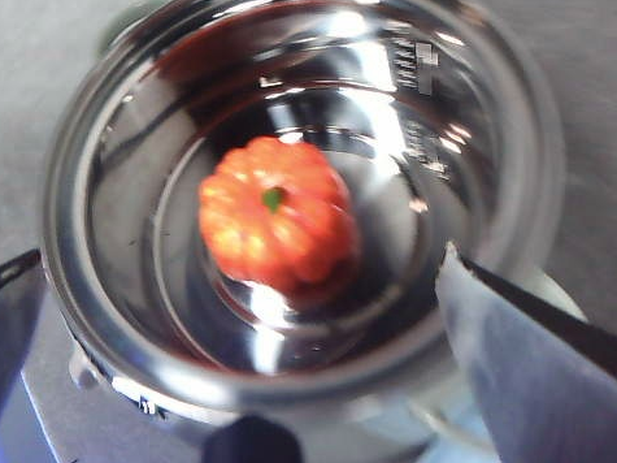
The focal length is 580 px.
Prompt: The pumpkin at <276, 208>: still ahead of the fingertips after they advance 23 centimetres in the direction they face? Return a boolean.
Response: False

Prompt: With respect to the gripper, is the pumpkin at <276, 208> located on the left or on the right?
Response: Right

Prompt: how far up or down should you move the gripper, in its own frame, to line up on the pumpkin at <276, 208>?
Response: Down 5.5 centimetres

